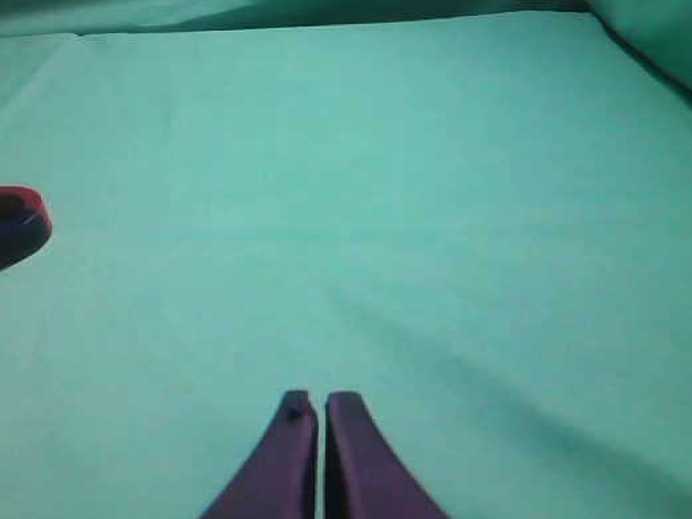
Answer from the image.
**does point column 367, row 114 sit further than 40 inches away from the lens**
Nope.

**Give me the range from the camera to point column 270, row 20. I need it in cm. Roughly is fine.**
Approximately 65 centimetres.

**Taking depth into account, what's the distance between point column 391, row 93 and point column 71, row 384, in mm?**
Approximately 338 millimetres.

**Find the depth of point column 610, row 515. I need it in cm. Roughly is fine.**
Approximately 25 centimetres.

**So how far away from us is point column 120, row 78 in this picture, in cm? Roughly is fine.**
Approximately 56 centimetres.

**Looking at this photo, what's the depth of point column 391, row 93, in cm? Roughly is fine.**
Approximately 52 centimetres.

